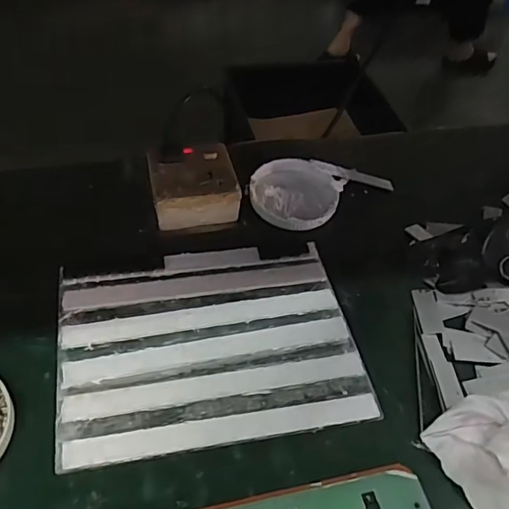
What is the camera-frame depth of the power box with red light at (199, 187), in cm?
53.5
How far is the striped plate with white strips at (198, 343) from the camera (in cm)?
43.1
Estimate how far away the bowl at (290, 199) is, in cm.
56.0
